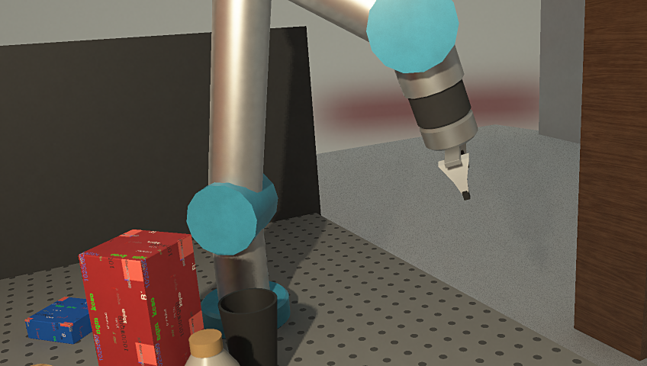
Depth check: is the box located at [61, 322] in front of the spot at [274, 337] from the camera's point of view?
No
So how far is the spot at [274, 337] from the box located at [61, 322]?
About 34.1 centimetres
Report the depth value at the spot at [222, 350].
About 54.0 centimetres
